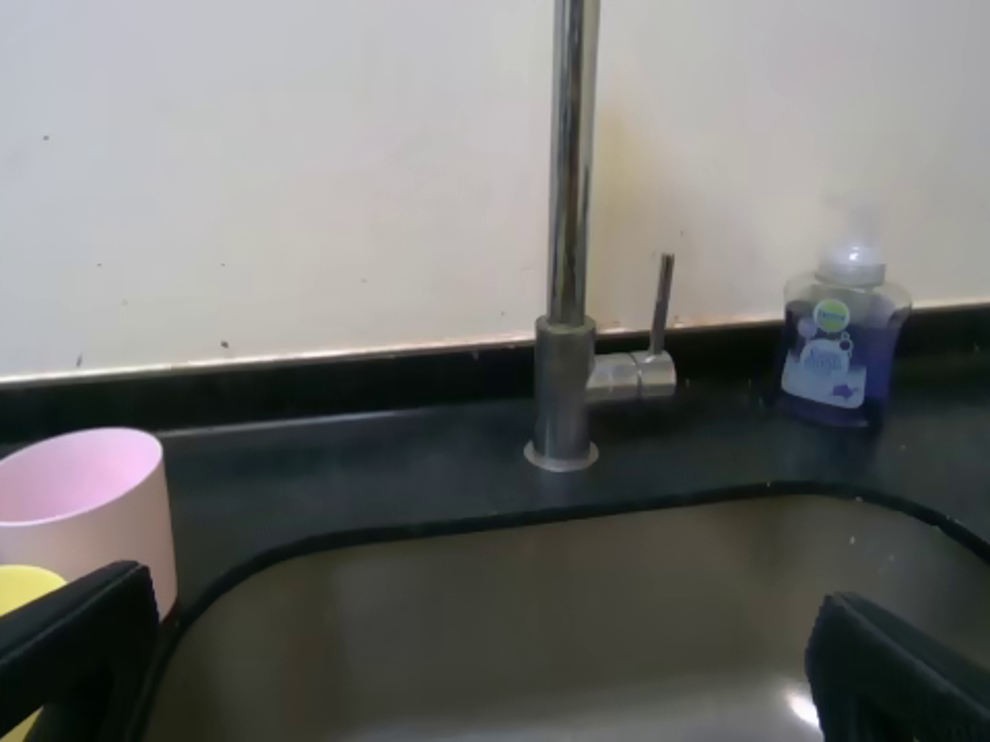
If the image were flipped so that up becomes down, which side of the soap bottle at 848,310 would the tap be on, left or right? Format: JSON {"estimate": "left"}
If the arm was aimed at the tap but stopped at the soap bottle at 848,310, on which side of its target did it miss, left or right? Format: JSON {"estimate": "right"}
